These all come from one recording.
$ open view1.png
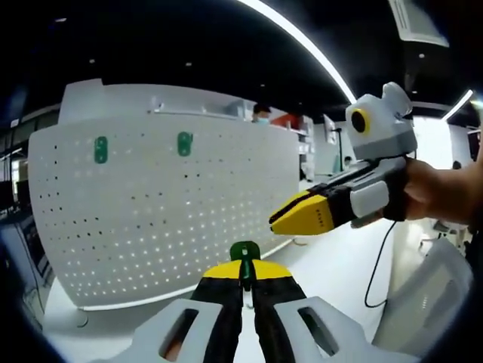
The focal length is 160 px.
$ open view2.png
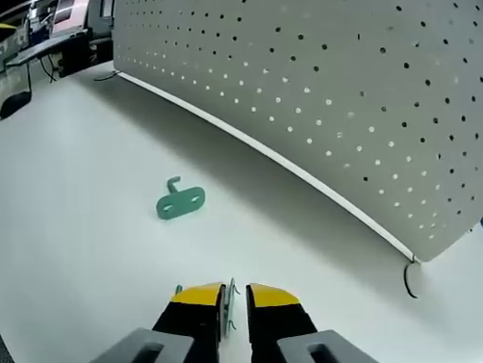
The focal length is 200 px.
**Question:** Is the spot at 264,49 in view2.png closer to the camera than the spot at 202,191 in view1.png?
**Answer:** Yes.

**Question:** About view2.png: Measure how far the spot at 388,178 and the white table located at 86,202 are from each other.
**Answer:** Approximately 31.0 cm.

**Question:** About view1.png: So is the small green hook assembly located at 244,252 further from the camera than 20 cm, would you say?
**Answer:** No.

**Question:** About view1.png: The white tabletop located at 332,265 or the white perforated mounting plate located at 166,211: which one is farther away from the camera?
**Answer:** The white tabletop.

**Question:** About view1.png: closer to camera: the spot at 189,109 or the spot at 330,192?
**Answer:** The spot at 330,192.

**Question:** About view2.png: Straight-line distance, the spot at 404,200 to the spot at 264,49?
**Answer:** Approximately 22.9 cm.

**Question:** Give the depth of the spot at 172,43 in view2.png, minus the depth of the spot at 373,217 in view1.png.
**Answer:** 13.9 cm.

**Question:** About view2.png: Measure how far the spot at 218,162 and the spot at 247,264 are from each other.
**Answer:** Approximately 12.1 cm.

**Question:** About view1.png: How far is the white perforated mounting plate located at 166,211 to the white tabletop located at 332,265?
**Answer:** Approximately 43.1 cm.

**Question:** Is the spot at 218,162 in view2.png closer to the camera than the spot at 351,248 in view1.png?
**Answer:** Yes.

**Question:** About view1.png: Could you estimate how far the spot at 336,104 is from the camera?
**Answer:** Approximately 386.0 cm.

